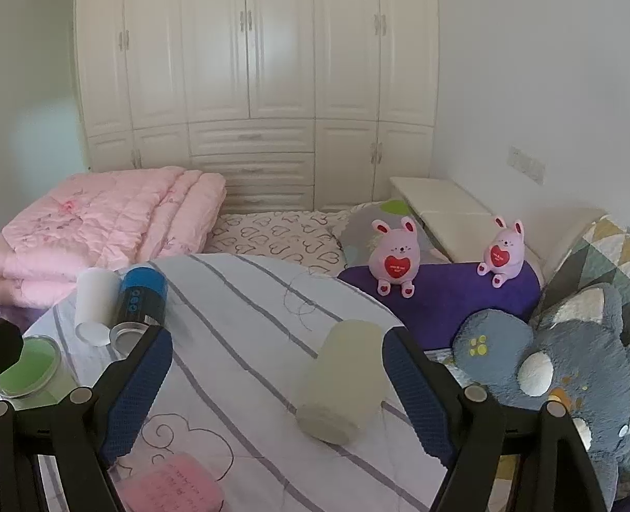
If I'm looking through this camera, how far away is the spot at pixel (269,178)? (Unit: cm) 196.8 cm
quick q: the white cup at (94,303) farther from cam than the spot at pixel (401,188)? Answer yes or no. no
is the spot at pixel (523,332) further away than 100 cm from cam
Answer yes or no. no
